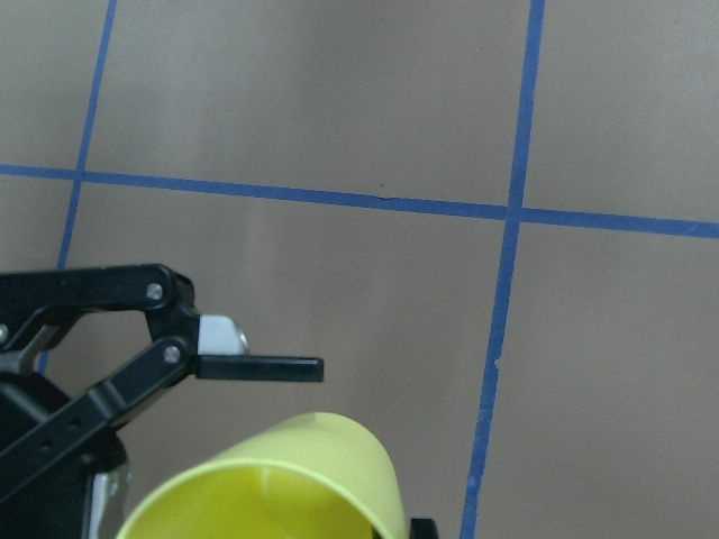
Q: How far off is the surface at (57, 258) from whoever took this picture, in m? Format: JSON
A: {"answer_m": 0.474}
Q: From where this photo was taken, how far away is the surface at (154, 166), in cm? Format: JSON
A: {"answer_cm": 45.2}
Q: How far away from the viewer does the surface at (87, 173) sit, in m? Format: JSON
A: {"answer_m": 0.474}
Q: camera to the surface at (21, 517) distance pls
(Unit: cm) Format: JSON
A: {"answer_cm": 15.9}
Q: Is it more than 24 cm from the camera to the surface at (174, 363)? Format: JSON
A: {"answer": false}
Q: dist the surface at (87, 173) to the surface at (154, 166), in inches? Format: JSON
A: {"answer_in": 2.9}
